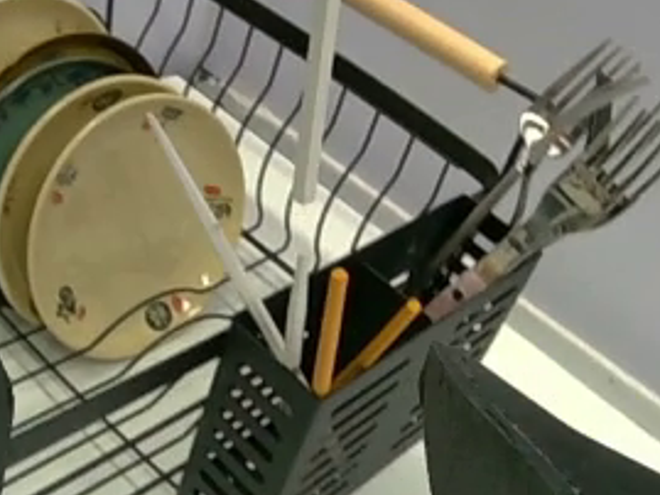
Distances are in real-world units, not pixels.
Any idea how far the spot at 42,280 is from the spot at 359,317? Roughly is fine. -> Around 18 cm, point to point.
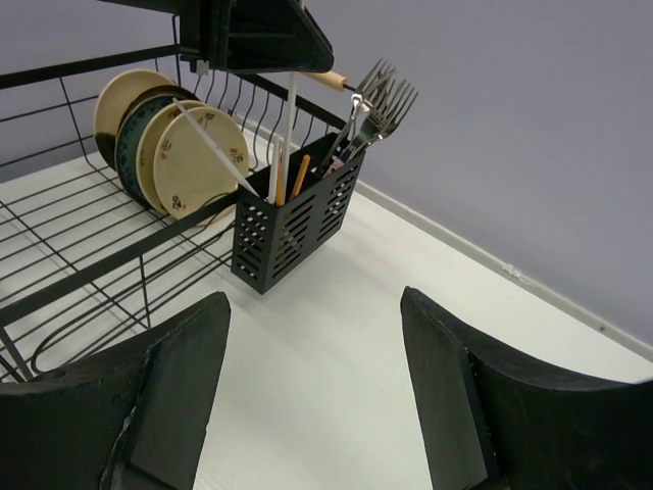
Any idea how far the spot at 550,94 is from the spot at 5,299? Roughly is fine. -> Around 65 cm, point to point.
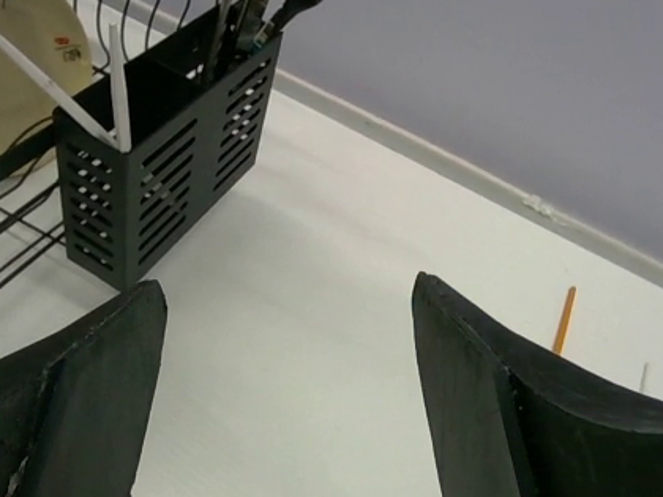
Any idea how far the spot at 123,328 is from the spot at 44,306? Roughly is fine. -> Around 34 cm, point to point.
